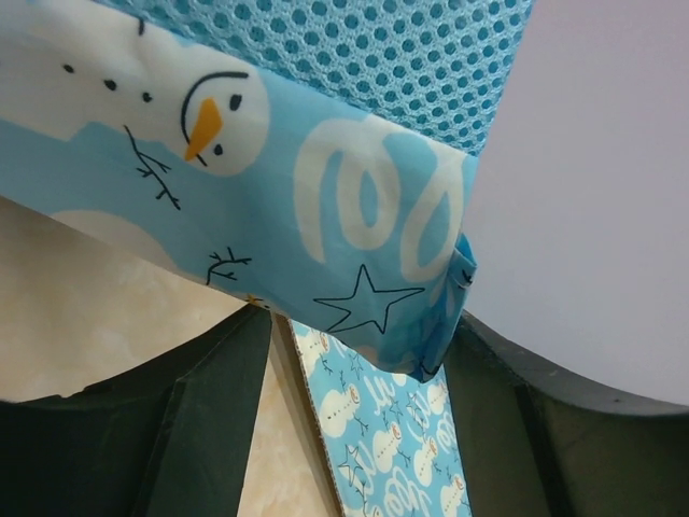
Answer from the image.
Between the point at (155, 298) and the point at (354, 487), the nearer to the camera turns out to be the point at (155, 298).
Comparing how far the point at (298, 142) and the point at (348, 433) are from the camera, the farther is the point at (348, 433).
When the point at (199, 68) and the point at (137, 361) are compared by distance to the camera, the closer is the point at (199, 68).
